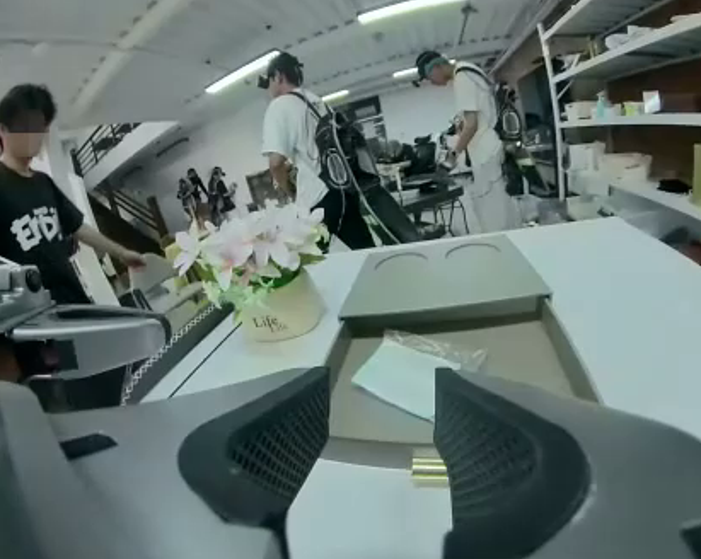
(1) Does the small package at (405, 377) lie beyond 10 cm of the camera?
a: No b: Yes
Solution: b: Yes
(2) Depth to point (249, 34), please.
a: 105.2 cm b: 444.0 cm c: 216.1 cm
Solution: c: 216.1 cm
(3) Give the depth of point (365, 283) relative to the camera.
a: 57.2 cm b: 35.6 cm
Solution: b: 35.6 cm
